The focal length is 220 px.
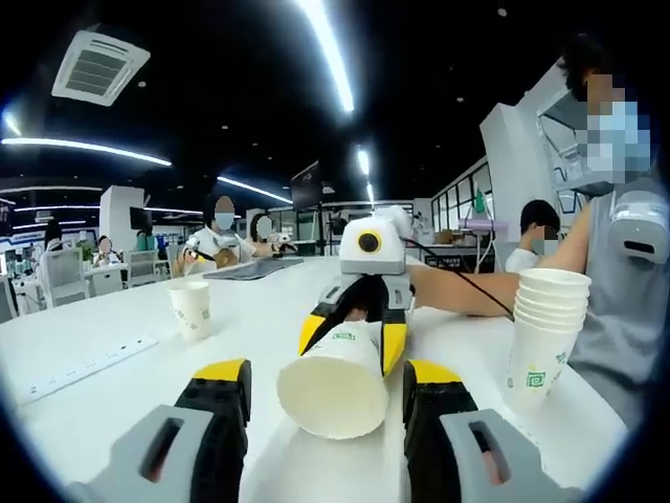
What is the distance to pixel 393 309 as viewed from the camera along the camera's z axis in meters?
0.199

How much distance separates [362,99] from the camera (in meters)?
2.427

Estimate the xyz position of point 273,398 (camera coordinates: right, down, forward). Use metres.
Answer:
(-0.056, 0.126, 0.171)

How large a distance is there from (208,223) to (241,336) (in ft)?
4.413

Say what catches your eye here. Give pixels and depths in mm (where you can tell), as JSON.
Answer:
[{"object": "white table", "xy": [94, 388]}, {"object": "paper cup", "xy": [335, 377], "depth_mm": 107}]

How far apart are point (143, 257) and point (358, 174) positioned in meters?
5.017

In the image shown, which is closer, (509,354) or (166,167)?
(509,354)

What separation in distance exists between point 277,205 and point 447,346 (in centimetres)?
623.2

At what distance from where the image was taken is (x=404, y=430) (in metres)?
0.125

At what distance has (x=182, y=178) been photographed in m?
4.267

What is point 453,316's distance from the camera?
35.2cm

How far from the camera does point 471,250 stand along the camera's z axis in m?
2.617

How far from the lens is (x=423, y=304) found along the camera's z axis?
1.041ft

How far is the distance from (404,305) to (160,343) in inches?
13.77

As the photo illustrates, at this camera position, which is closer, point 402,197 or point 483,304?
point 483,304

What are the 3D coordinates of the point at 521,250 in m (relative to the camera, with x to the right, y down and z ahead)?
(0.936, -0.054, 0.807)

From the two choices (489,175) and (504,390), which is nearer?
(504,390)

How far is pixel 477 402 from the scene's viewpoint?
0.133 metres
